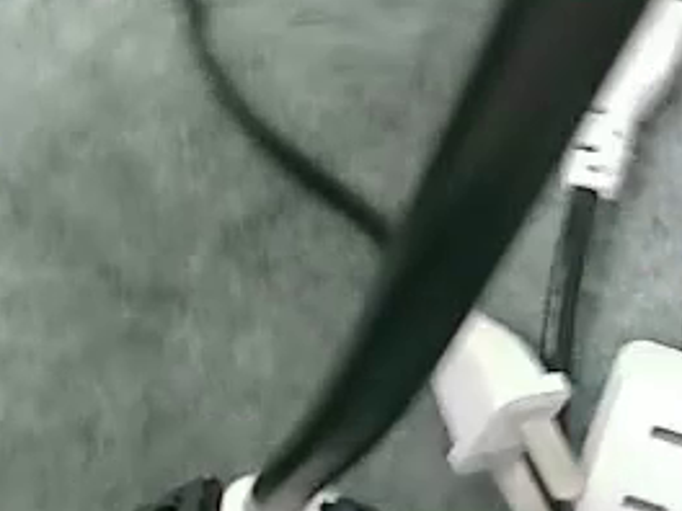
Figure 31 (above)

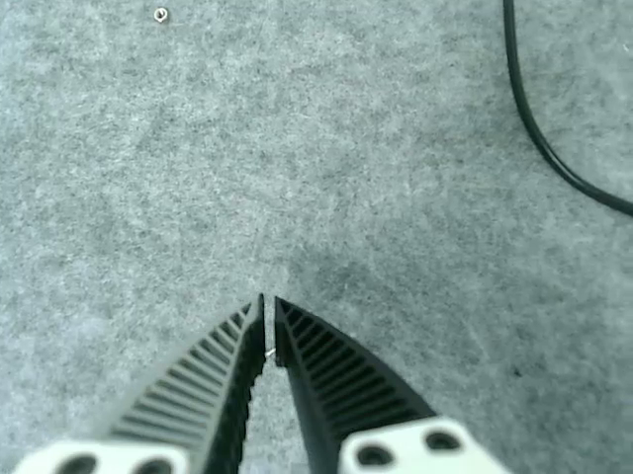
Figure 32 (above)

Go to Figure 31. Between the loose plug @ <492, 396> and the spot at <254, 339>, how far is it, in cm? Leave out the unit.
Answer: 4.6
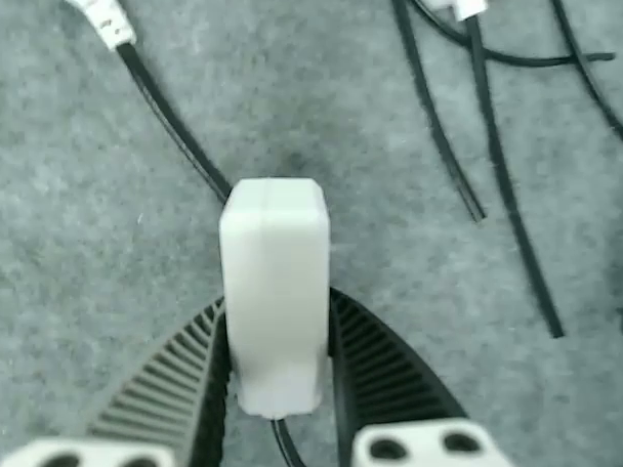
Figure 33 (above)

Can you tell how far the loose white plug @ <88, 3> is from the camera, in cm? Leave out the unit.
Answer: 12.2
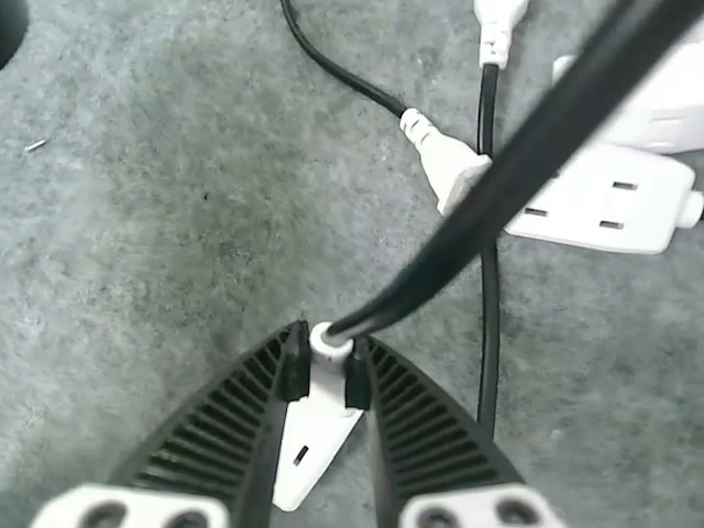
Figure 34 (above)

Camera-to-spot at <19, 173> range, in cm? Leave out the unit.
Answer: 22.0
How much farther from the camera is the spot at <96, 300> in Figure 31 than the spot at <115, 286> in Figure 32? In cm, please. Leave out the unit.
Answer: 3.7
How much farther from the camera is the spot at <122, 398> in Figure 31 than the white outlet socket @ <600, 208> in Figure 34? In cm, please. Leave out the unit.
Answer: 6.0
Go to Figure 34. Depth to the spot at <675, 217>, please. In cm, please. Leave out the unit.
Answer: 14.9
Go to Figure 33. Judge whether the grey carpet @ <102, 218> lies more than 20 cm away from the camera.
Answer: no
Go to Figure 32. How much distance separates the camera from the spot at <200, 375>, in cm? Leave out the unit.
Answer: 8.9
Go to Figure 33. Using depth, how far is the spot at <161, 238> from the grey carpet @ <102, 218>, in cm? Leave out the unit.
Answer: 1.7
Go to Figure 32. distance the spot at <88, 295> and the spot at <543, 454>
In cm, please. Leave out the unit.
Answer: 18.4
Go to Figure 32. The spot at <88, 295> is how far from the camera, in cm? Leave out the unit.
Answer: 18.2
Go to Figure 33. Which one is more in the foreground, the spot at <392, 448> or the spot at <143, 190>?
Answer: spot at <392, 448>
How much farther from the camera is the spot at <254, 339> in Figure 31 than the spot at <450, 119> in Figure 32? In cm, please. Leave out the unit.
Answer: 4.4
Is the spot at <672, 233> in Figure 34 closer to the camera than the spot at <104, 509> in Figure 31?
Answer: yes
